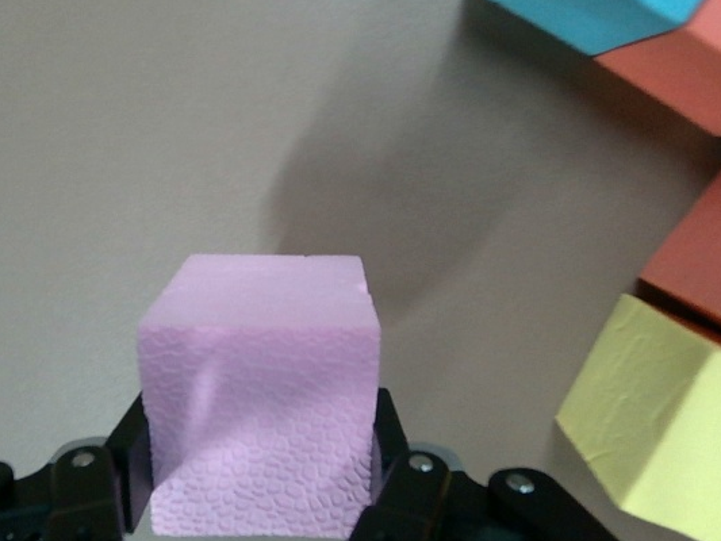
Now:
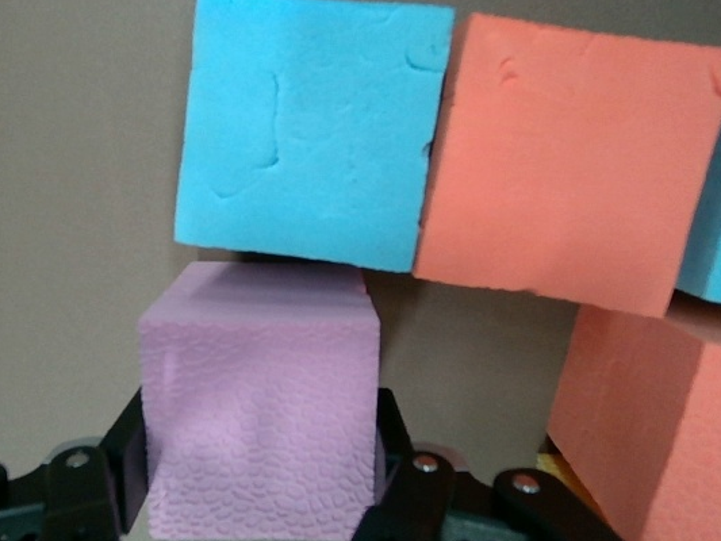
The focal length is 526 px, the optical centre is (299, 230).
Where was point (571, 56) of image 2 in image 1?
out of view
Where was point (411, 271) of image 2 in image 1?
[682, 25]
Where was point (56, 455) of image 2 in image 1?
on the gripper
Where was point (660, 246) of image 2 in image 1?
out of view
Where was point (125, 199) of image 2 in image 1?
out of view
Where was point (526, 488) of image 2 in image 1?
on the gripper
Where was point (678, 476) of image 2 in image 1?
out of view
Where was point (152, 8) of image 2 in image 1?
out of view
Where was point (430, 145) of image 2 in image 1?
out of view
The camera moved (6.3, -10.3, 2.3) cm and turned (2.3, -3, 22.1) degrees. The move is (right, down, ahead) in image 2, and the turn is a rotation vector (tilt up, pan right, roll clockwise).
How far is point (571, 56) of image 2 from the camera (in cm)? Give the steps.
Same point in image 1: out of view, so can't triangulate
Depth by eye ≈ 11.4 cm
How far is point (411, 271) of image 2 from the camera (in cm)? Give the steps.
Same point in image 1: (682, 25)
Lens distortion: small
Without the rotation = (682, 25) rotated by (-2.3, 3, -22.1) degrees = (612, -94)
Shift in y = -94 - 271 = -365 px
Pixels from centre = -94 - 230 = -324 px
Depth = (focal length · move down - pixels from centre · move ahead) / shift = (526 · (-10.3) - (-324) · 2.3) / (-365) = (-5417.8 - (-745.2)) / (-365) = -4672.6 / (-365) = 12.8 cm
